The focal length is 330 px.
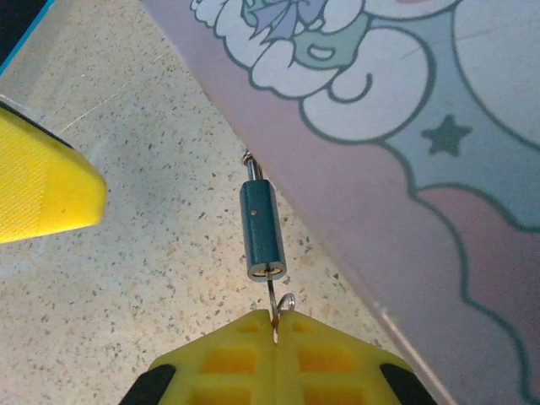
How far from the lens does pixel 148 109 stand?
0.737 ft

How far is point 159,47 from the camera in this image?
24.8cm

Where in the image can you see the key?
[273,305]

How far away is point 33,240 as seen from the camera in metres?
0.243

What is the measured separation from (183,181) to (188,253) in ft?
0.138

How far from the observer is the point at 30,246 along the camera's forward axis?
0.242 m

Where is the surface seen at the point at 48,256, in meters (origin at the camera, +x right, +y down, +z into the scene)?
(-0.153, 0.035, 0.225)

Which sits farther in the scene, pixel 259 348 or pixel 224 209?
pixel 224 209

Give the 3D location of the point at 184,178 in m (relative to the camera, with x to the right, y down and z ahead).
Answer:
(-0.048, -0.015, 0.182)

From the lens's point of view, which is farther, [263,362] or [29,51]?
[29,51]

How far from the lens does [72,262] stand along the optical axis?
208 millimetres

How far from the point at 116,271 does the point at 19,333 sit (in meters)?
0.091

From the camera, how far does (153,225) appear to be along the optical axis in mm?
181

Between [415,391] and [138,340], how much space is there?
14.0 centimetres

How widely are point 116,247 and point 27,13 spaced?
1.668ft

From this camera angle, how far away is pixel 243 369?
73 mm

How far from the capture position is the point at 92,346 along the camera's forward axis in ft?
0.566
